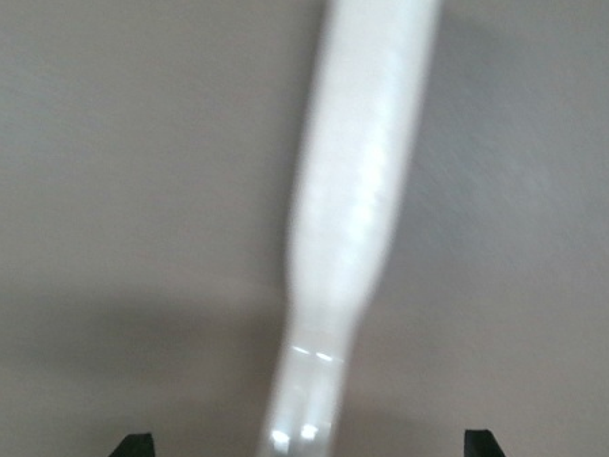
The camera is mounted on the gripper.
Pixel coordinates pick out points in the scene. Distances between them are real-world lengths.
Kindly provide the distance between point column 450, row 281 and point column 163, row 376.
14.1 centimetres
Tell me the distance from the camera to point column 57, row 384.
25.0 centimetres
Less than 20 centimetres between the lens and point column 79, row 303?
No
